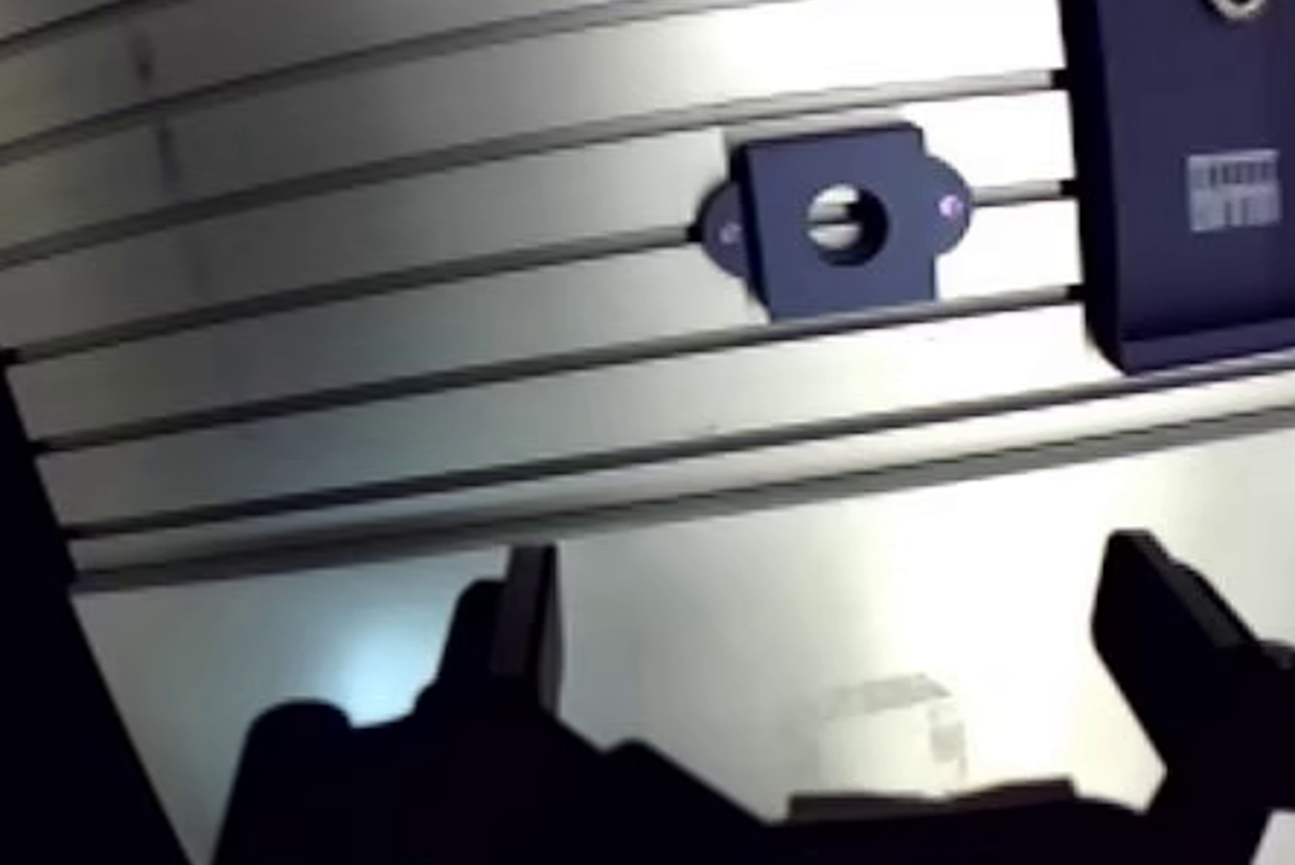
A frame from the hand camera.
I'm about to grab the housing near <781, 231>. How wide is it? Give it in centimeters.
7.6 centimeters
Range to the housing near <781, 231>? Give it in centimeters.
45.4 centimeters
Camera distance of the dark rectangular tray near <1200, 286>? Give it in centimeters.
47.8 centimeters
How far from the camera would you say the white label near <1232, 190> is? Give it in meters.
0.460 meters
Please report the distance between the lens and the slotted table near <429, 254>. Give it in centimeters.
48.4 centimeters
